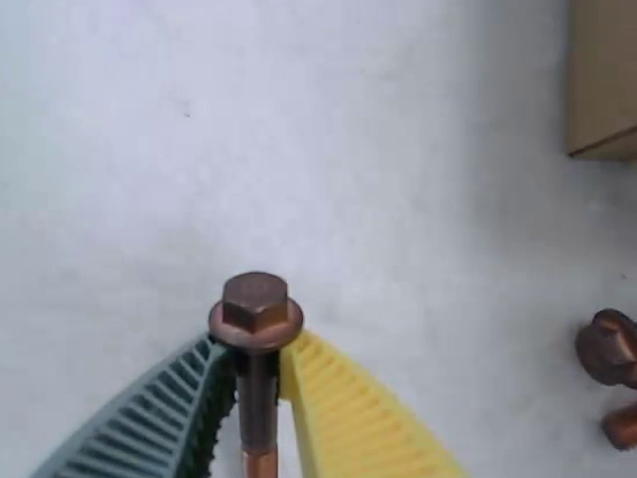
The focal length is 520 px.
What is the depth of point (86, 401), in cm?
17.0
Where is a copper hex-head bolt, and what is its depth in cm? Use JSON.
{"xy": [607, 341], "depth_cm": 14.3}
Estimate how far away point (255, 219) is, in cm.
16.5
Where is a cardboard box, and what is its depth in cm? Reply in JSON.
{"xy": [589, 139], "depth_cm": 14.3}
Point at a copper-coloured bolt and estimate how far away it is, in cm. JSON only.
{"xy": [620, 424], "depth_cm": 14.6}
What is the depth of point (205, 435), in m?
0.10
